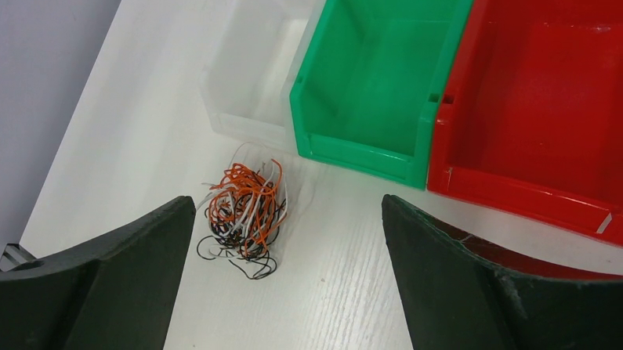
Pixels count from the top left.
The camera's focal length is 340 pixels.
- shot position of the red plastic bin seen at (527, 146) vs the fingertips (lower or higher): higher
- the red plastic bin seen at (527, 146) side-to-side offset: right: 18.7 centimeters
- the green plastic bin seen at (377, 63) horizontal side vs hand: right
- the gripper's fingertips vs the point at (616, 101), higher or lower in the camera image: lower
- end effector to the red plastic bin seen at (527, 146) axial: 9.4 centimeters
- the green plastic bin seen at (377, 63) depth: 34.6 centimeters
